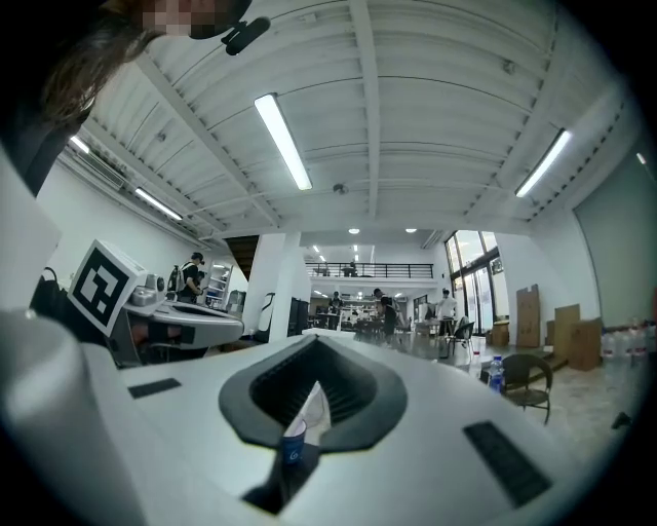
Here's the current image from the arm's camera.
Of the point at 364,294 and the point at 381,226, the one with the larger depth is the point at 364,294.
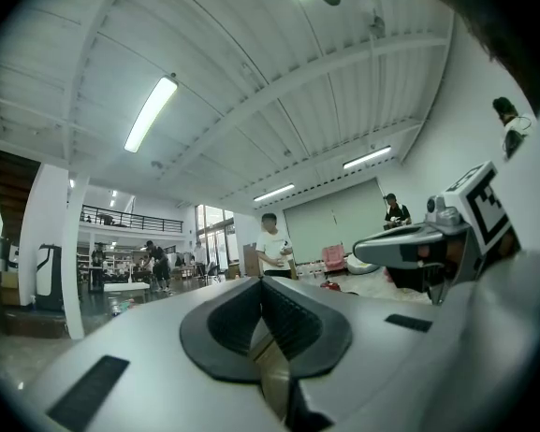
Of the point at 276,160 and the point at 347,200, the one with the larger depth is the point at 347,200.
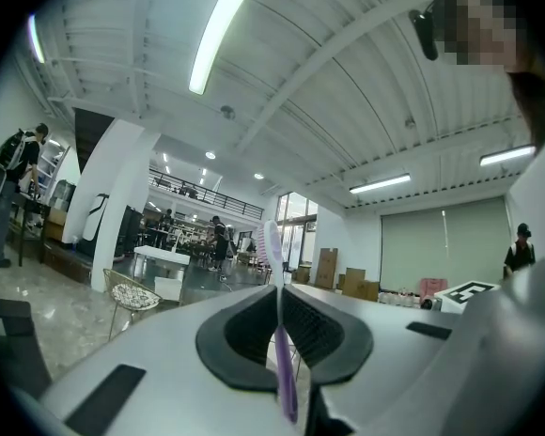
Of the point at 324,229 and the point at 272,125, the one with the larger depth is the point at 324,229.
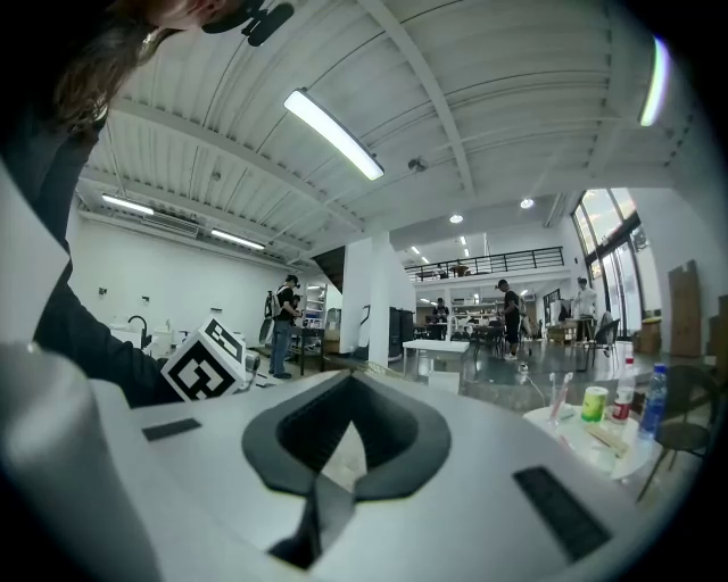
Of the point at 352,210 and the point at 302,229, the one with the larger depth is the point at 302,229.
